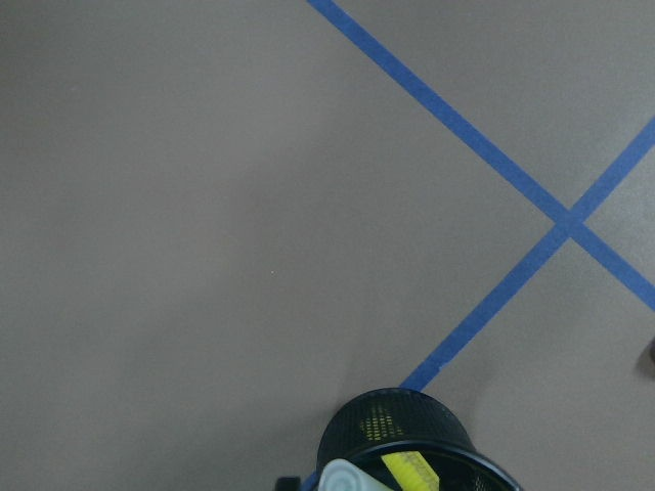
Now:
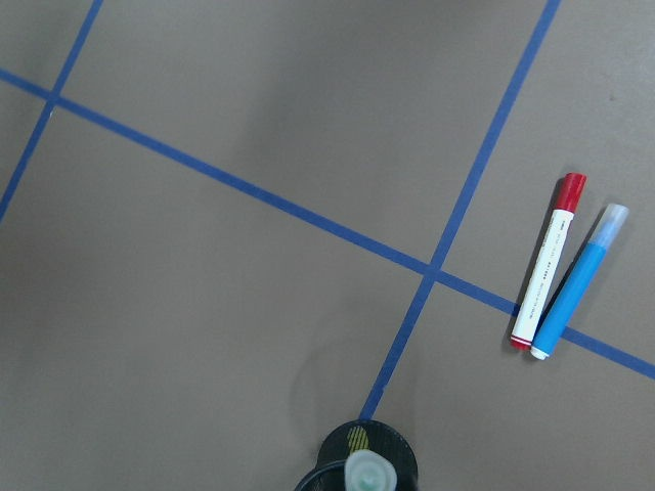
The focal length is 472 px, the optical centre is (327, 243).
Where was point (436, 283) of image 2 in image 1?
[570, 240]
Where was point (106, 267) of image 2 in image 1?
[78, 55]
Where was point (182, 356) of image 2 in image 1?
[148, 222]
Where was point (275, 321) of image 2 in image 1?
[309, 217]
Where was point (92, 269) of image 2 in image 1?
[55, 51]
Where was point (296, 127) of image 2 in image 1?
out of view
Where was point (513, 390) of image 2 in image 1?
[633, 432]
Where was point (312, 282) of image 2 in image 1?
[384, 179]
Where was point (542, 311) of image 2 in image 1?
out of view
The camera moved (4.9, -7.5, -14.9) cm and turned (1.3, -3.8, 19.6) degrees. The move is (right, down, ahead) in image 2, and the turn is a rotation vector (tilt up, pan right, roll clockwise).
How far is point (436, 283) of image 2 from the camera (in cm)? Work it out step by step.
In image 1: (570, 240)
Lens distortion: small
With the camera's turn undone = (570, 240) rotated by (-1.3, 3.8, -19.6) degrees = (596, 161)
Shift in x = 596 - 436 = 160 px
Pixels from centre = 596 - 327 = 269 px
Depth = (focal length * move right - pixels from centre * move ahead) / shift = (472 * 4.9 - 269 * (-14.9)) / 160 = (2312.8 - (-4008.1)) / 160 = 6320.9 / 160 = 39.5 cm
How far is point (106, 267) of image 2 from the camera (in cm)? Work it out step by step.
In image 1: (78, 55)
Lens distortion: small
With the camera's turn undone = (78, 55) rotated by (-1.3, 3.8, -19.6) degrees = (74, 158)
Shift in y = 158 - 267 = -109 px
Pixels from centre = 158 - 243 = -85 px
Depth = (focal length * move down - pixels from centre * move ahead) / shift = (472 * (-7.5) - (-85) * (-14.9)) / (-109) = (-3540 - 1266.5) / (-109) = -4806.5 / (-109) = 44.1 cm
